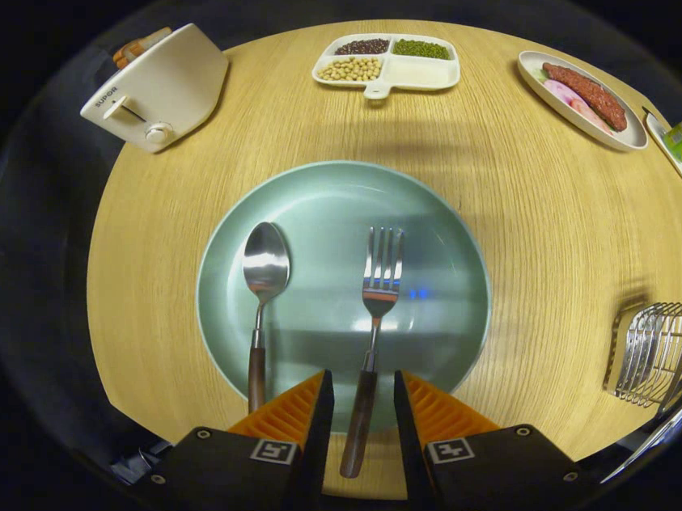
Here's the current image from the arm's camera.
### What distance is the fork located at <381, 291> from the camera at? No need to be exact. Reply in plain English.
The range from the camera to the fork located at <381, 291> is 17 cm.

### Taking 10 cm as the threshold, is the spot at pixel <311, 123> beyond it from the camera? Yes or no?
yes

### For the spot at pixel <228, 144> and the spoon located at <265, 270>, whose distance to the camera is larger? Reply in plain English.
For the spot at pixel <228, 144> versus the spoon located at <265, 270>, the deeper object is the spot at pixel <228, 144>.

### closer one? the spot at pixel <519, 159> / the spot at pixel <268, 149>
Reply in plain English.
Of the spot at pixel <519, 159> and the spot at pixel <268, 149>, the camera is closer to the spot at pixel <519, 159>.

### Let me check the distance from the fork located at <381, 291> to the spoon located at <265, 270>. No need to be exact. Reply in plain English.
Measured in 3D, the distance from the fork located at <381, 291> to the spoon located at <265, 270> is 8 cm.

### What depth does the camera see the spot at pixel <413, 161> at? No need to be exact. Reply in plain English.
The spot at pixel <413, 161> sits 20 cm from the camera.

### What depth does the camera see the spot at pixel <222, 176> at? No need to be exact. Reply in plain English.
The estimated depth of the spot at pixel <222, 176> from the camera is 23 cm.

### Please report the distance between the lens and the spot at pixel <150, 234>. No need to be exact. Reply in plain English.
The camera is separated from the spot at pixel <150, 234> by 24 cm.

